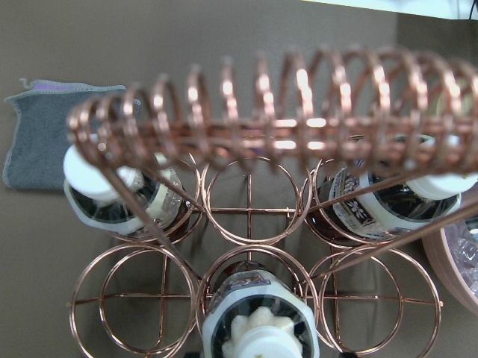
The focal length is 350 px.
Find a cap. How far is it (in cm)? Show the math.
Position in the image: (266, 341)
Edge pixels: (238, 341), (297, 341)
Apparent span = 297 - 238 = 59 px
Real span ~ 2.7 cm
Distance = focal length * real span / apparent span = 350 * 2.7 / 59 = 16.0 cm
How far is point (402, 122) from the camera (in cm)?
6.6
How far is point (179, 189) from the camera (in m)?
0.168
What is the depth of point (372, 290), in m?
0.359
